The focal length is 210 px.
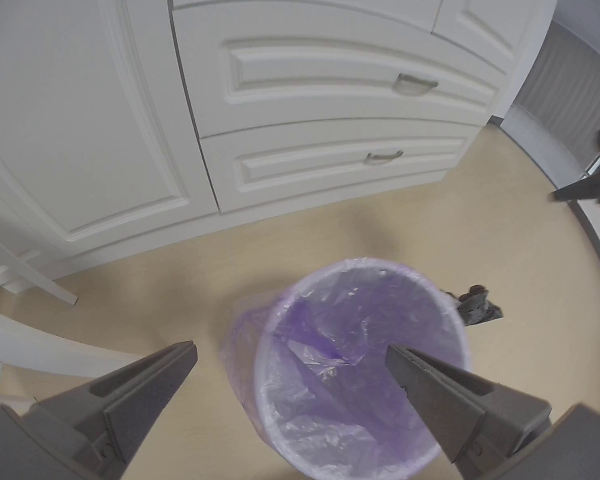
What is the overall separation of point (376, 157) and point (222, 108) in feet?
1.147

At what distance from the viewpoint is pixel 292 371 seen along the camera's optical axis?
0.199 m

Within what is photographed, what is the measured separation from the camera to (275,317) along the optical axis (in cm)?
19.0

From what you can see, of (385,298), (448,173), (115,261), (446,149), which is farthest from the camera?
(448,173)

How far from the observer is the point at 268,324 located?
0.610 feet

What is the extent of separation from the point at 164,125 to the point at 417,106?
479mm

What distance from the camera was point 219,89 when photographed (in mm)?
237

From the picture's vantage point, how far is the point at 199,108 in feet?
0.812

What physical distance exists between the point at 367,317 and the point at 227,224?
38.1cm

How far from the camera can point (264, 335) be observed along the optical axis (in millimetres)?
181

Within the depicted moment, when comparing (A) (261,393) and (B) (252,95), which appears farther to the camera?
(B) (252,95)

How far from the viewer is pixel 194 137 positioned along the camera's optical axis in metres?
0.281

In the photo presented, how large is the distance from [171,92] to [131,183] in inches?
6.80

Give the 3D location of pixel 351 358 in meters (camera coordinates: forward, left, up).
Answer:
(0.304, -0.084, -0.188)

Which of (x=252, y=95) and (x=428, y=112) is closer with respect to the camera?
(x=252, y=95)

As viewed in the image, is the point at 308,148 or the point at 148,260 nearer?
the point at 308,148

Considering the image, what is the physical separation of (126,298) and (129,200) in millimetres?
242

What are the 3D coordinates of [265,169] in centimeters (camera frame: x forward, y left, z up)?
(39.3, 6.7, 13.7)

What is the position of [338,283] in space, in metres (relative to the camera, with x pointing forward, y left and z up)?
(0.235, -0.044, -0.050)

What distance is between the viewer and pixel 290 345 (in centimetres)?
21.7

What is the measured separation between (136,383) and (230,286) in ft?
1.337

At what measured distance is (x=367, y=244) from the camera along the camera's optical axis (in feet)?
1.752

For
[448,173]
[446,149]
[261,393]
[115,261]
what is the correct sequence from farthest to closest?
[448,173], [446,149], [115,261], [261,393]
